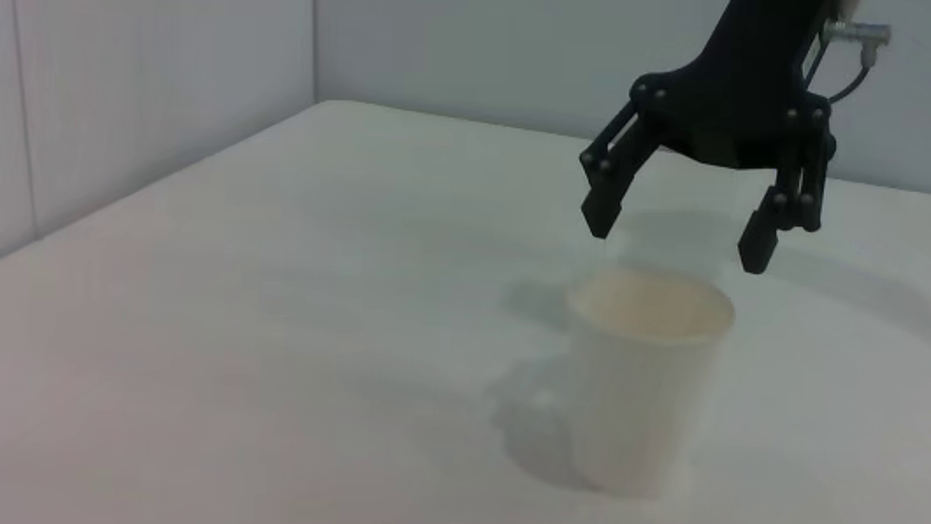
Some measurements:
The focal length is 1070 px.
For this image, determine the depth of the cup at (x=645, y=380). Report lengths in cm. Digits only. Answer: 42.7
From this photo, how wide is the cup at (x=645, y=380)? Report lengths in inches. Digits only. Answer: 2.3
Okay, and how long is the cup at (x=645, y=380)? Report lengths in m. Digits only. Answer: 0.098
